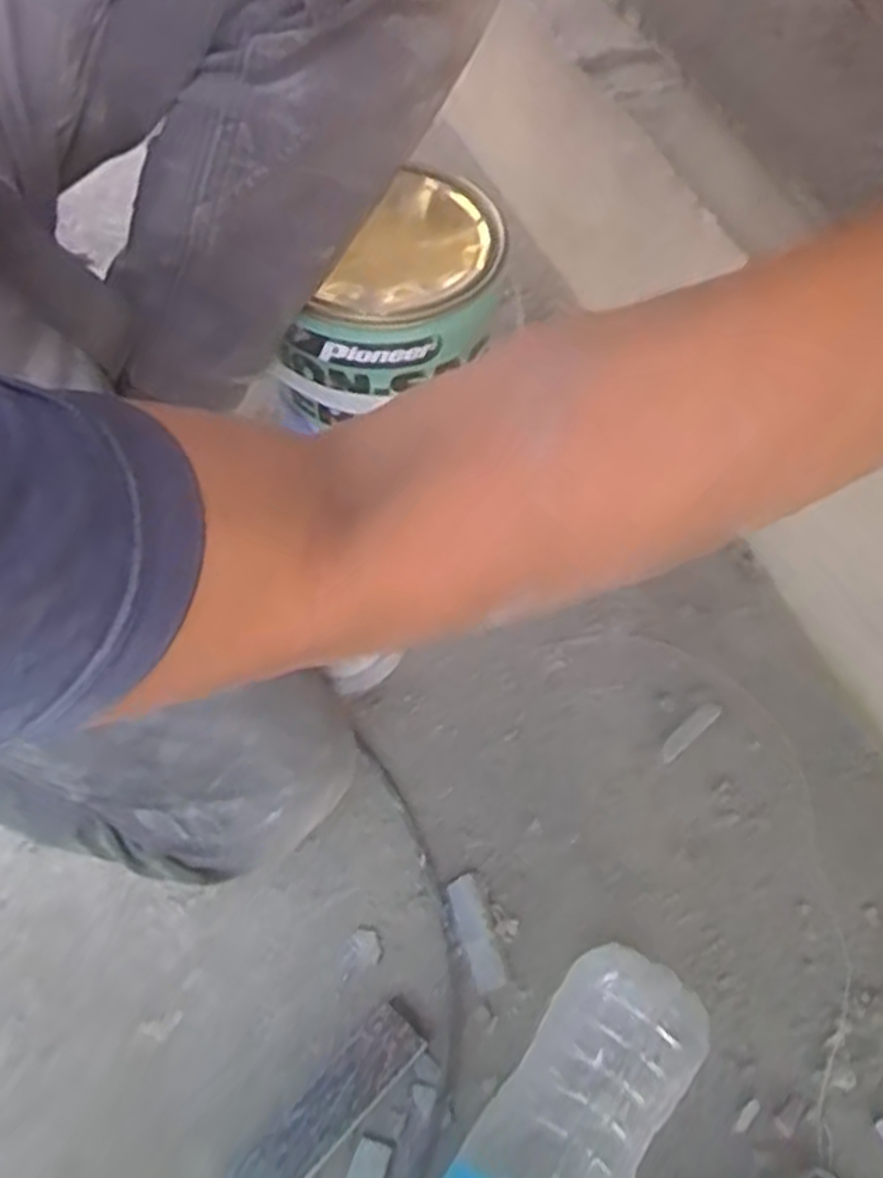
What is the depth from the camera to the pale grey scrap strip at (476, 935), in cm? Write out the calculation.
Edges: (458, 876), (495, 992)
Physical span parallel to the image plane ≈ 7.1 cm
Apparent span = √((495 − 458)² + (992 − 876)²) = 122 px
Focal length ≈ 900 px
Depth = focal length × physical span / apparent span = 900 × 7.1 / 122 = 52.4 cm
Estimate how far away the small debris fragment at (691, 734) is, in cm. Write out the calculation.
Edges: (661, 761), (719, 705)
Physical span parallel to the image plane ≈ 5.5 cm
Apparent span = √((719 − 661)² + (761 − 705)²) = 81 px
Depth = focal length × physical span / apparent span = 900 × 5.5 / 81 = 61.1 cm
